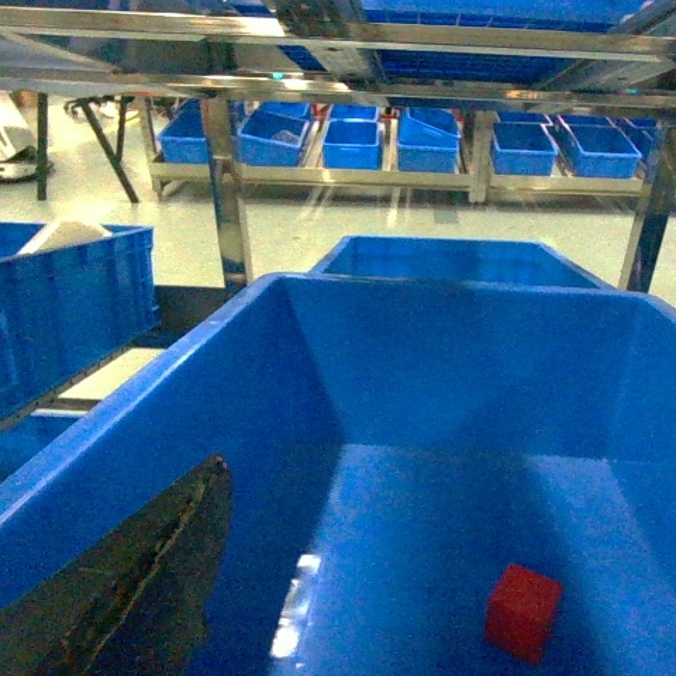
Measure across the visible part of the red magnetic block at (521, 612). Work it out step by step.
Physical size ~ 3.8 cm
Opposite edges: (489, 602), (553, 623)
Size in pixels = sqrt((553 - 489)**2 + (623 - 602)**2) = 67 px
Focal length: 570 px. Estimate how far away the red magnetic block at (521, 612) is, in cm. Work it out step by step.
Depth = focal length * physical size / size in pixels = 570 * 3.8 / 67 = 32.3 cm
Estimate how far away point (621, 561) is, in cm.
42.8
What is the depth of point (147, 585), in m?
0.073
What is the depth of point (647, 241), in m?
0.899
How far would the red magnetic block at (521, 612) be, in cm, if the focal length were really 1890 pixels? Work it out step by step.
Depth = focal length * physical size / size in pixels = 1890 * 3.8 / 67 = 107.2 cm
